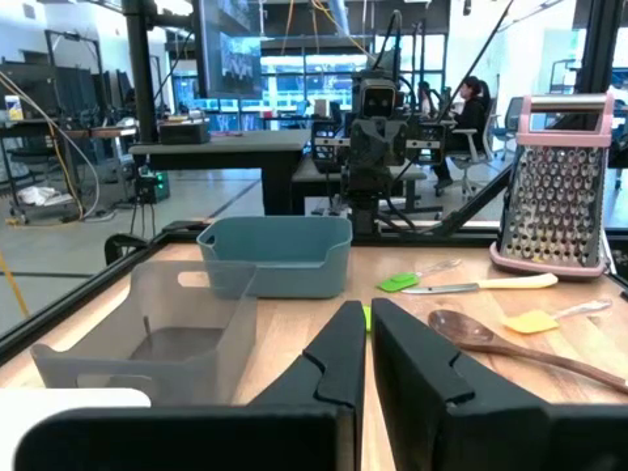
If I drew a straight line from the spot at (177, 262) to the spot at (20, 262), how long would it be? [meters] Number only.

3.26

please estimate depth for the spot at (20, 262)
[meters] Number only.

3.07

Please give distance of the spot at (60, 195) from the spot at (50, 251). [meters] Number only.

1.17

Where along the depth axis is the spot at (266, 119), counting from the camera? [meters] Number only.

4.40

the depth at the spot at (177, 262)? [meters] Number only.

0.47

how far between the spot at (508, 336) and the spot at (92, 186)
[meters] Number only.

4.64

